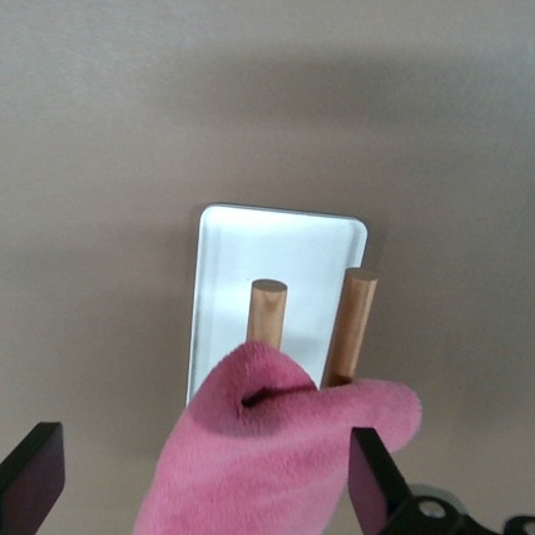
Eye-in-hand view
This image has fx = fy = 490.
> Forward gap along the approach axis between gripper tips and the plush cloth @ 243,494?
The plush cloth @ 243,494: 38 millimeters.
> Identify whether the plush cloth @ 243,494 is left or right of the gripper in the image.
From what I can see, right.
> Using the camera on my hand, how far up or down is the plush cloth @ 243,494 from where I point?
You need 36 millimeters down.
